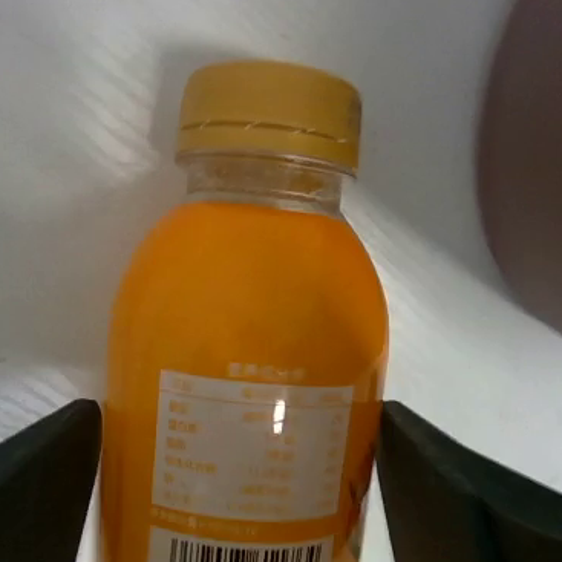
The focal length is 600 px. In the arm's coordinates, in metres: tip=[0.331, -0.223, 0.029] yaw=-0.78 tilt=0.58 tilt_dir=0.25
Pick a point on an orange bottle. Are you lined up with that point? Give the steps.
Orange bottle: at (247, 310)
Going straight down, the gripper lands at: (234, 412)
Offset right in the image ~ -0.004 m
Offset up in the image ~ 0.035 m
Image right, in the arm's axes = (cos(yaw), sin(yaw)) = (cos(-0.78), sin(-0.78)) = (0.711, -0.703)
Image up, in the arm's axes = (-sin(yaw), cos(yaw)) = (0.703, 0.711)
Move = offset right * image right + offset up * image up = -0.004 * (0.711, -0.703) + 0.035 * (0.703, 0.711) = (0.022, 0.028) m
Goal = tip + move = (0.331, -0.223) + (0.022, 0.028) = (0.353, -0.195) m
Distance to move = sqrt(0.022**2 + 0.028**2) = 0.036 m
Lined up (within 0.02 m)? 0.036 >= 0.02, so no
